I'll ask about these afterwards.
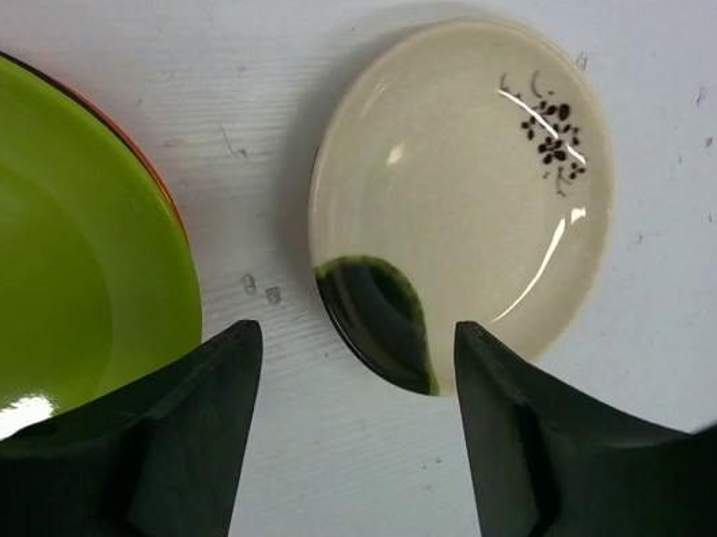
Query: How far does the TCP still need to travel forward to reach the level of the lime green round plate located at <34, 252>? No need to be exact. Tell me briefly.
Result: About 2 centimetres, forward only.
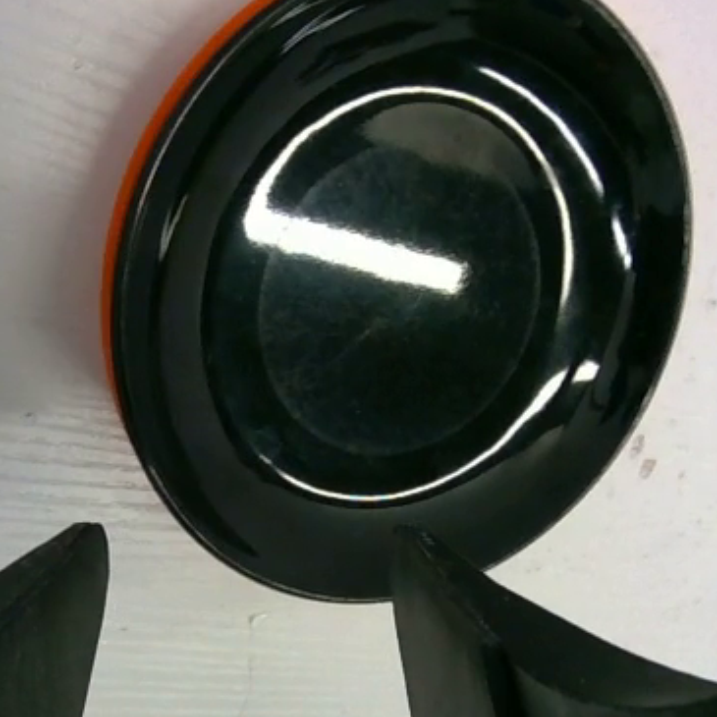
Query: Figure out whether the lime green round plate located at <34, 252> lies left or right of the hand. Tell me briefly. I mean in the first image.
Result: Hmm, left.
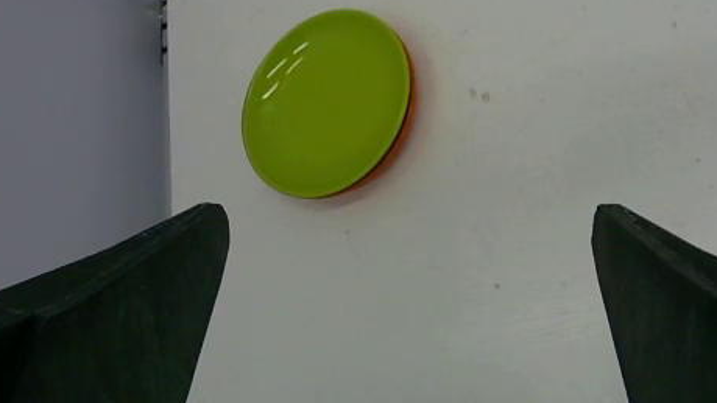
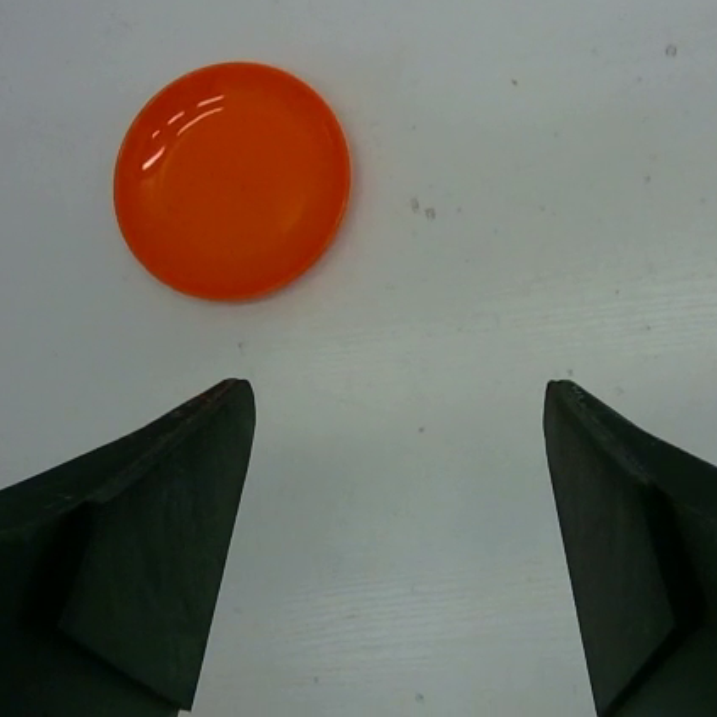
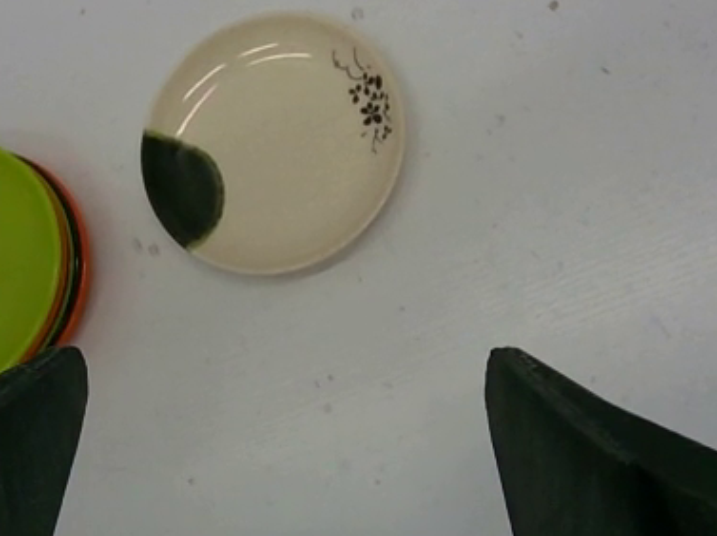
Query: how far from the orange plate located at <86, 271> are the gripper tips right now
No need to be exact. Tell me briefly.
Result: Around 30 centimetres, I'd say.
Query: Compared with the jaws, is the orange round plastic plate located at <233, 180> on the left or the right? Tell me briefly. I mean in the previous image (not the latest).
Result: Left, judging by the image.
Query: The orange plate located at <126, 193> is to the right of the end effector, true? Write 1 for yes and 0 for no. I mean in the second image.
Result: 0
